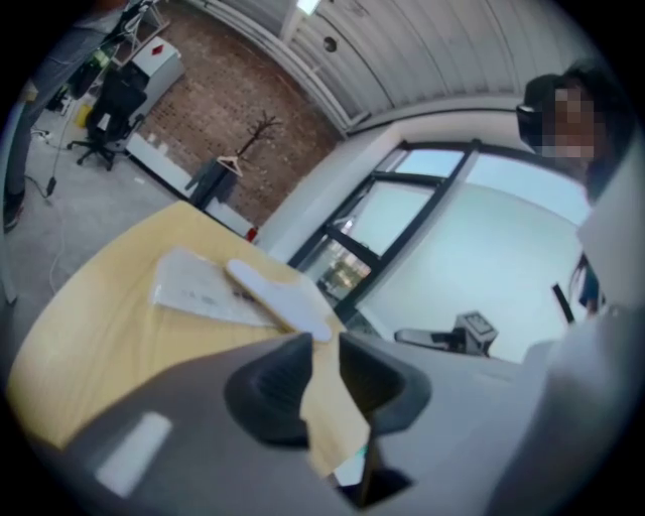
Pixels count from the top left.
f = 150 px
Along the camera's viewing axis, the bag at <197, 286> is 0.19 metres out.
Along the camera's viewing axis, pixel <334, 170> is 1.67 metres out.
Along the camera's viewing axis, pixel <392, 181> is 1.43 metres out.
Along the camera's viewing axis, pixel <289, 167> is 2.24 metres out.
Along the camera's viewing axis, pixel <335, 261> is 1.60 metres out.
